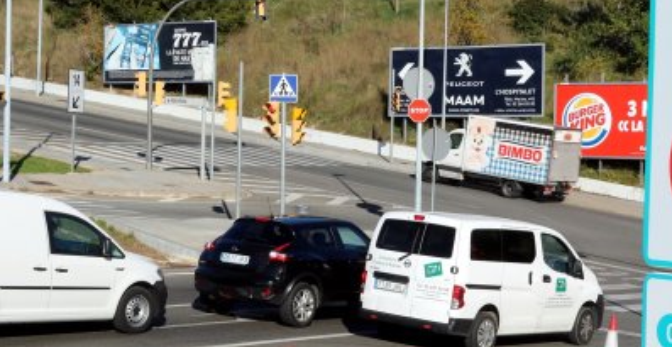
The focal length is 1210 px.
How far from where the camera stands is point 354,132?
6756 centimetres

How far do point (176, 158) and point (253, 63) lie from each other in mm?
24458

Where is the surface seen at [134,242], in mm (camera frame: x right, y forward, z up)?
(-4469, 26934, -1541)

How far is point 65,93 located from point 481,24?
25.7 metres

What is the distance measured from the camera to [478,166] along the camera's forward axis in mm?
49740

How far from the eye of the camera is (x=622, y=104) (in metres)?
54.3

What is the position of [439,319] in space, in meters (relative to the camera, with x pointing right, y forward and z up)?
(1.38, 16.14, -1.95)

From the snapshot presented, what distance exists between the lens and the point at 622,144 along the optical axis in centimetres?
5487

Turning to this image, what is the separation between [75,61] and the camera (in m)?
78.1

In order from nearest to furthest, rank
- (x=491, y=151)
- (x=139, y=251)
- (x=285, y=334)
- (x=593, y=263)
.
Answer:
1. (x=285, y=334)
2. (x=139, y=251)
3. (x=593, y=263)
4. (x=491, y=151)

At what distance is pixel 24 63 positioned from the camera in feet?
260

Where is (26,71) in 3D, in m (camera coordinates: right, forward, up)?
(-19.98, 78.50, 6.55)

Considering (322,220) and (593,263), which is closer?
(322,220)

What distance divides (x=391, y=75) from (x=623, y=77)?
1692cm

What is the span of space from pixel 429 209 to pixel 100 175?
1190 cm

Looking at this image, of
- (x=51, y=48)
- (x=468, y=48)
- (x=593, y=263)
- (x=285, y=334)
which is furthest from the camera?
(x=51, y=48)

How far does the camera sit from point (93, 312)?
1624 cm

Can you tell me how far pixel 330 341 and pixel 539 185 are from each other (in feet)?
103

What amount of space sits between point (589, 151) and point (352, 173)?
11.3m

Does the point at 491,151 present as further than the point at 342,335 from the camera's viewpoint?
Yes

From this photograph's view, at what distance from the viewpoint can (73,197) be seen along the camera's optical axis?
124ft

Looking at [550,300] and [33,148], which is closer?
[550,300]

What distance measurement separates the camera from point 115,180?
142 ft
